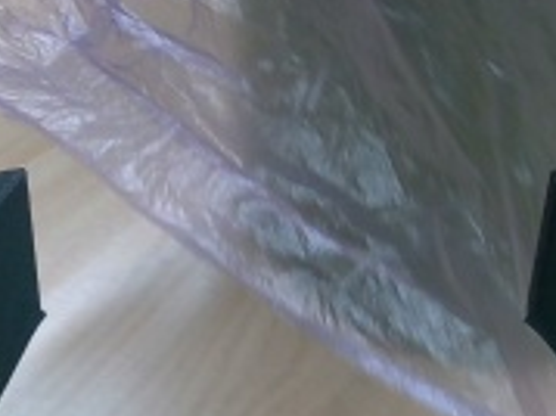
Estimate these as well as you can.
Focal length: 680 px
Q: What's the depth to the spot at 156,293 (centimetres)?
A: about 21.8 cm
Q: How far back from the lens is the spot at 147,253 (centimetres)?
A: about 22.9 cm
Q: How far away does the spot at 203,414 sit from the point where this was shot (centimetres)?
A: about 19.2 cm
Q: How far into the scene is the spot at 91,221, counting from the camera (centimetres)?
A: about 23.7 cm
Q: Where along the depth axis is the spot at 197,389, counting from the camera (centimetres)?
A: about 19.6 cm
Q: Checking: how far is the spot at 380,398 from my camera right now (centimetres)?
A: about 20.0 cm
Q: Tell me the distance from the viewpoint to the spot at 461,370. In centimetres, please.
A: about 20.3 cm
